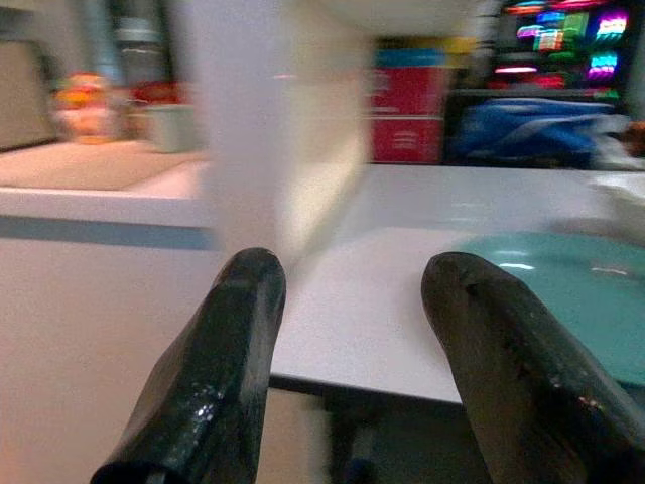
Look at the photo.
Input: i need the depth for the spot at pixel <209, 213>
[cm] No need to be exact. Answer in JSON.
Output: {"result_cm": 41}
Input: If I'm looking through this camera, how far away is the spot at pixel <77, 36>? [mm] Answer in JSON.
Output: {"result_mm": 1059}
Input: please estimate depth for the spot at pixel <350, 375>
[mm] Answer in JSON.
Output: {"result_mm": 285}
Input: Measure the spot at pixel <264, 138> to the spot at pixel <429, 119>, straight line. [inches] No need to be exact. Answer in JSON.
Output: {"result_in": 24}
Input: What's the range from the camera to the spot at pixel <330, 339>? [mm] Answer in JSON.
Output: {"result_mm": 322}
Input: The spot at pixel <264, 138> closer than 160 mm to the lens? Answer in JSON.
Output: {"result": false}
